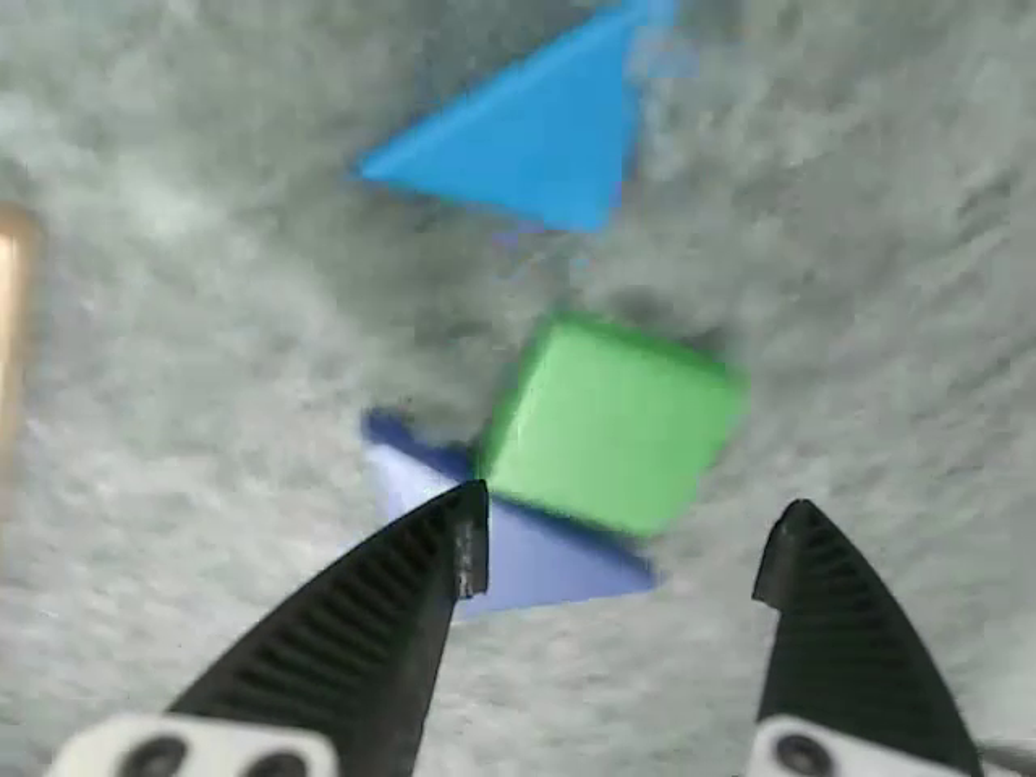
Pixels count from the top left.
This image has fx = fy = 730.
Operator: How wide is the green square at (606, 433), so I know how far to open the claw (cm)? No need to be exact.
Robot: 4 centimeters
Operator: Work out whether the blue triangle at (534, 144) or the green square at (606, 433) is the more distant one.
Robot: The green square
